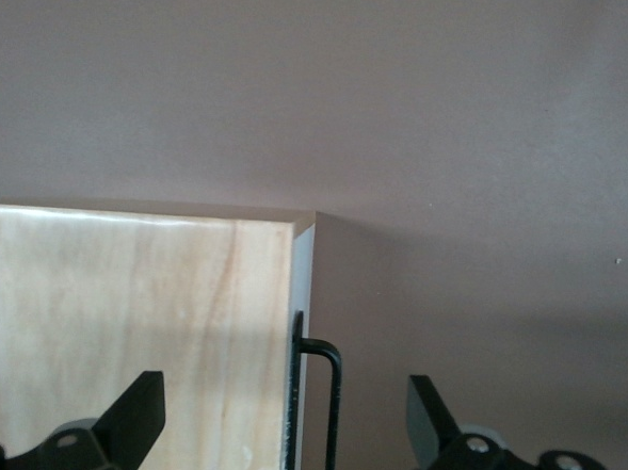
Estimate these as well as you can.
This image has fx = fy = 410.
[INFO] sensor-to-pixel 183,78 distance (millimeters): 436
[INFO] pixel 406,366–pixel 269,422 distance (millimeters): 241
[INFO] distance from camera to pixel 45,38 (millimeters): 445
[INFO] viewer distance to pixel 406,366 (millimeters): 442
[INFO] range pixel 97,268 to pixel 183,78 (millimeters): 273
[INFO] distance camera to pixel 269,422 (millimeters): 239
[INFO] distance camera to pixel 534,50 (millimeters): 409
